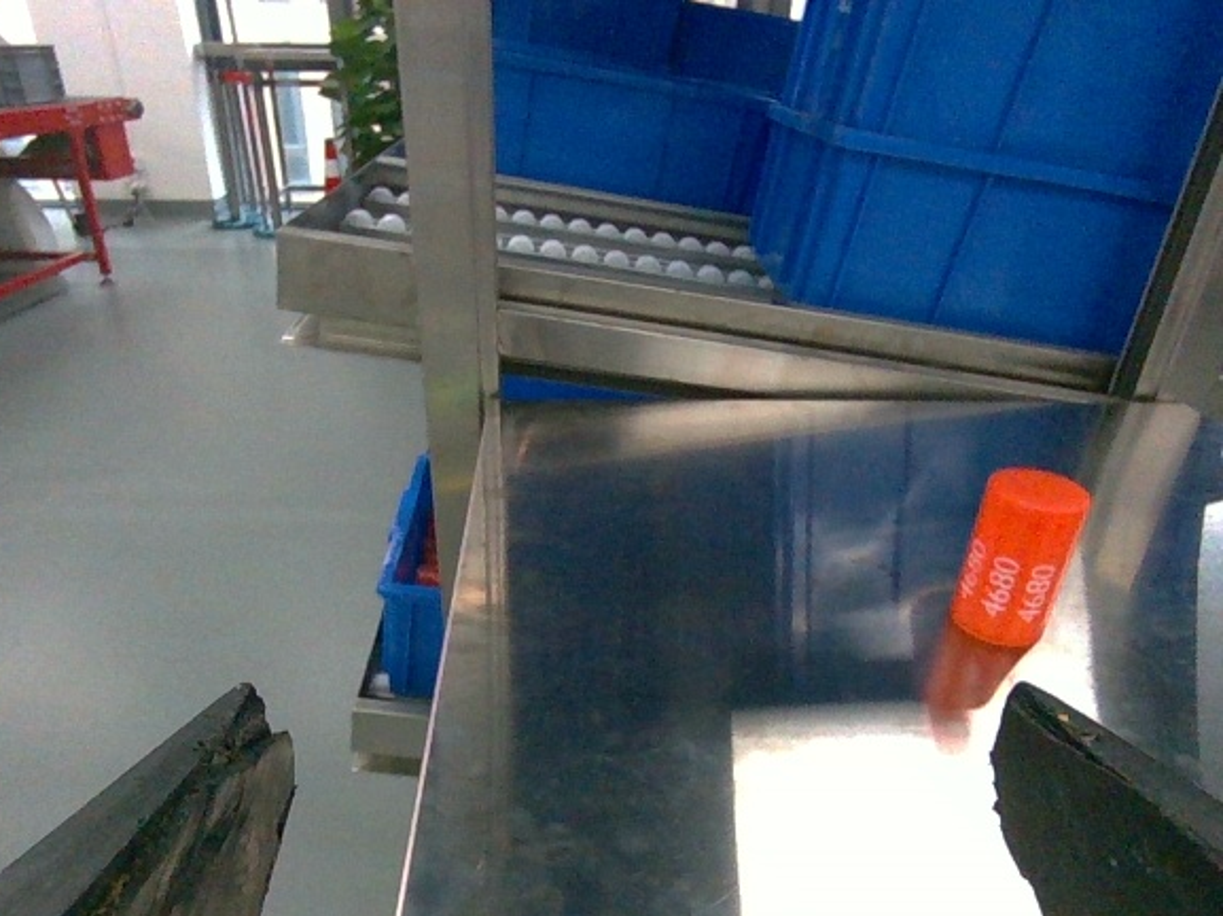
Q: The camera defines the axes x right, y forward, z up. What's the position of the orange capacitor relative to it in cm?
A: (22.5, 40.8, 0.7)
